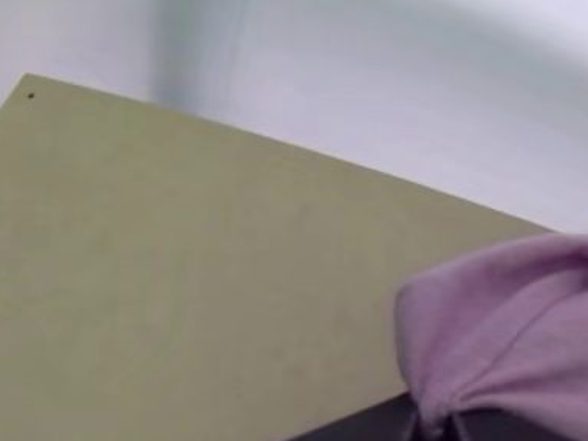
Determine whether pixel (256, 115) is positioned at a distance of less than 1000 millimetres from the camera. Yes
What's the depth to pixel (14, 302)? About 354 millimetres
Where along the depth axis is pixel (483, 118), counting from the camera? About 507 millimetres
